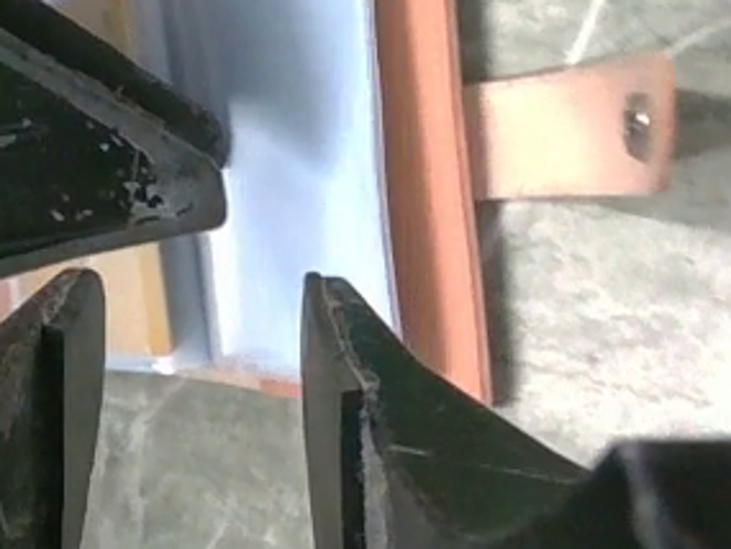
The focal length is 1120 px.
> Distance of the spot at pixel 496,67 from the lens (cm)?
20.7 centimetres.
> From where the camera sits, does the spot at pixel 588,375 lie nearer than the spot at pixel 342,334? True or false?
False.
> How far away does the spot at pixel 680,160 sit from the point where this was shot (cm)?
19.0 centimetres.
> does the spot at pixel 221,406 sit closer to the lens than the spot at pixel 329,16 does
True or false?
False.
